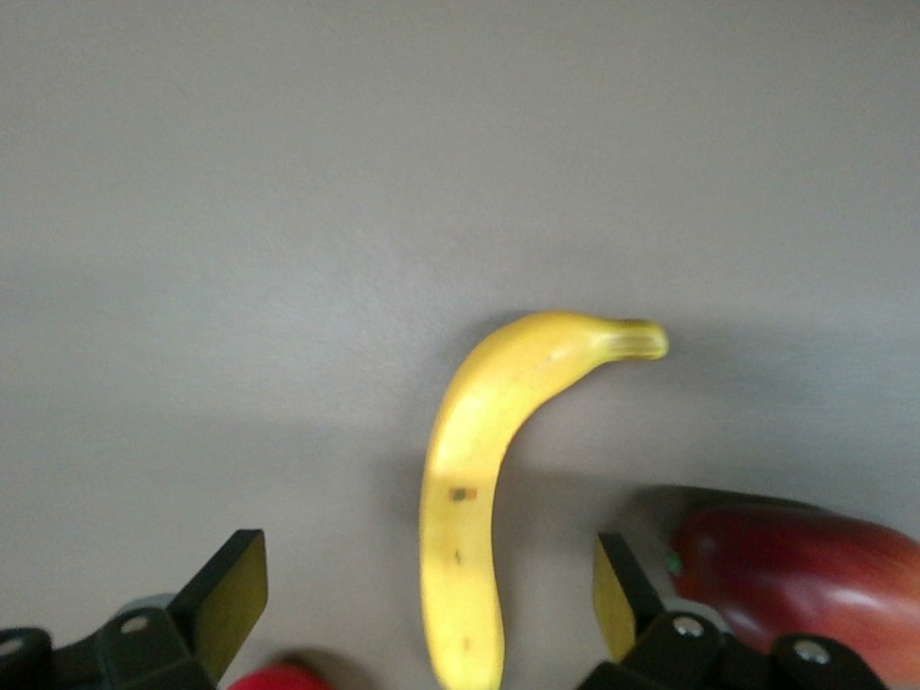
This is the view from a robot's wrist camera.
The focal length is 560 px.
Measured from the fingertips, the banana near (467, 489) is 73 mm away.
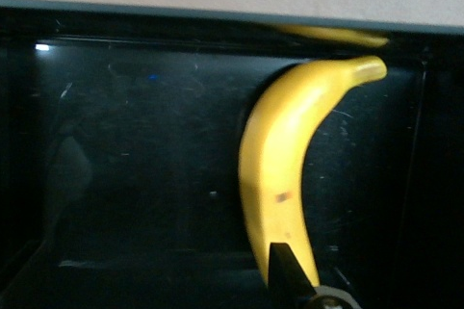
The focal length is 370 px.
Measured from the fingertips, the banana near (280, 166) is 101 mm away.
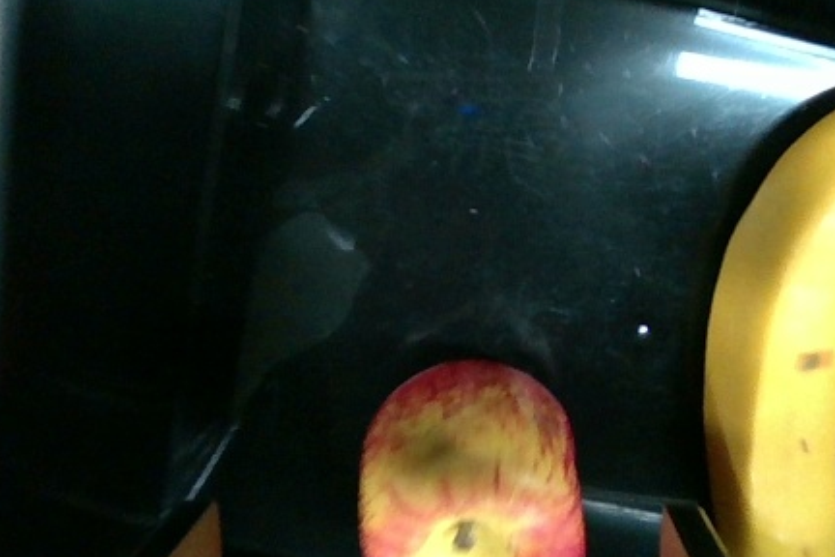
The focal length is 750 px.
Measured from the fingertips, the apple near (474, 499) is 29 mm away.
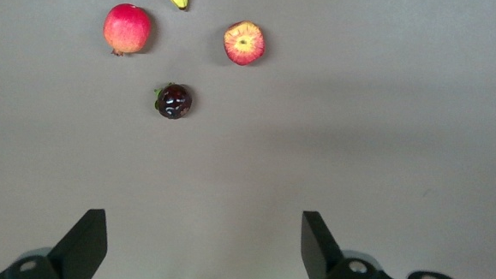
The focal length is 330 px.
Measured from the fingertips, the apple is 391 mm away.
